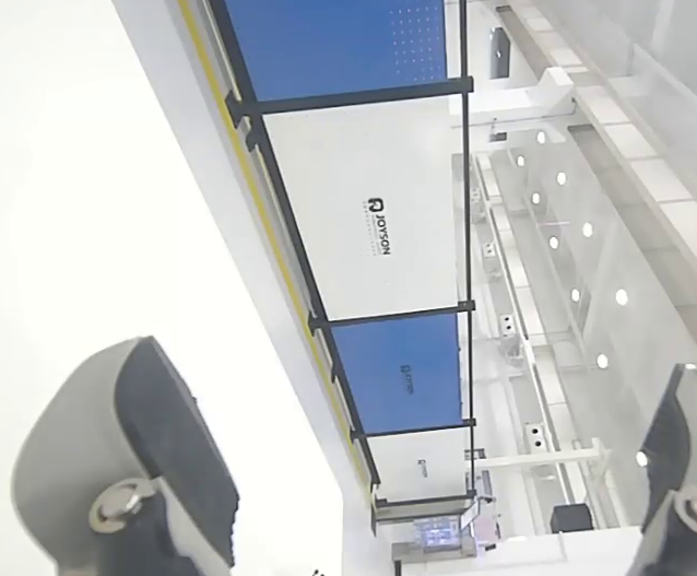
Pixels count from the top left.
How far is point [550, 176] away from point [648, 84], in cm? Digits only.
174.4
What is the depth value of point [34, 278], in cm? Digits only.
29.5
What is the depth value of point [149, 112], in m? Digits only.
0.437
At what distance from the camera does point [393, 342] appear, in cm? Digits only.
281.3
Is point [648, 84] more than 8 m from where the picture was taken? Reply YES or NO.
NO
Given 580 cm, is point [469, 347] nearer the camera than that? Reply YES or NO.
YES
